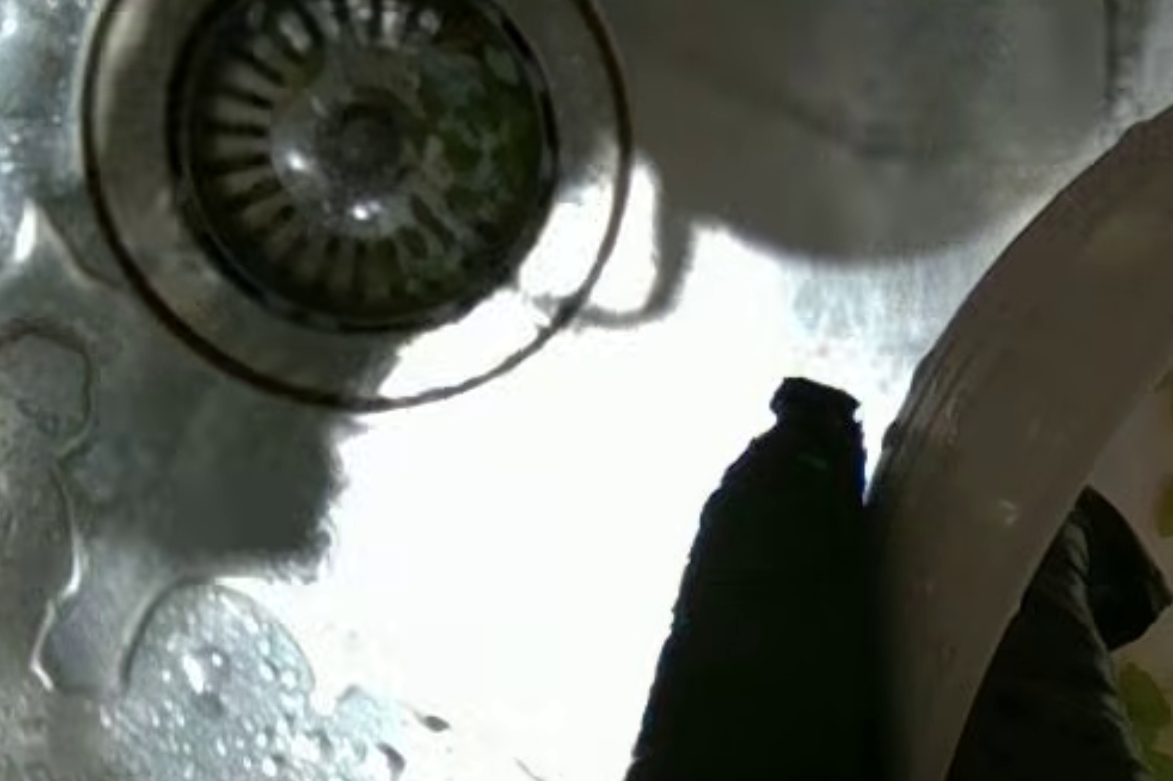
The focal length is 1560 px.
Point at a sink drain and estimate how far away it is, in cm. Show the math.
Location: (357, 108)
Opposite edges: (84, 133), (624, 133)
Span in the image = 624 − 84 = 540 px
Real span ≈ 11.9 cm
Distance from the camera = focal length × real span ÷ span in the image = 1560 × 11.9 ÷ 540 = 34.4 cm
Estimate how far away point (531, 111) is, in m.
0.356
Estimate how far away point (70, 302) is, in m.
0.348
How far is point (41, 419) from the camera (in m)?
0.355
